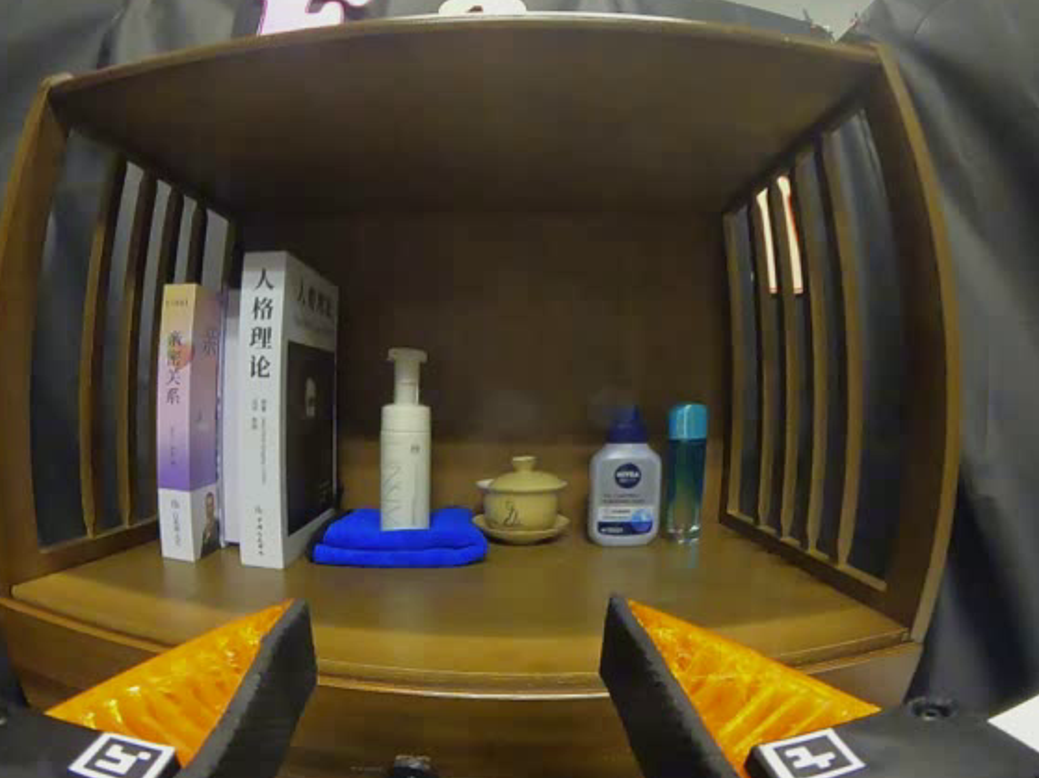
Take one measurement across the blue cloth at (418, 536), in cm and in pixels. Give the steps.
True size ≈ 12.2 cm
Edges: (322, 536), (482, 536)
Apparent size = 482 − 322 = 160 px
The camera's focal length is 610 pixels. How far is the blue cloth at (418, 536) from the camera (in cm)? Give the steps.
Depth = focal length × true size ÷ apparent size = 610 × 12.2 ÷ 160 = 46.5 cm
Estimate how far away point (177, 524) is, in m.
0.405
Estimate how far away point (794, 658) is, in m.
0.248
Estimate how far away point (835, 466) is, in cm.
36.4
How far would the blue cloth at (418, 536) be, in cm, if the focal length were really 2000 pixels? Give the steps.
Depth = focal length × true size ÷ apparent size = 2000 × 12.2 ÷ 160 = 152.5 cm
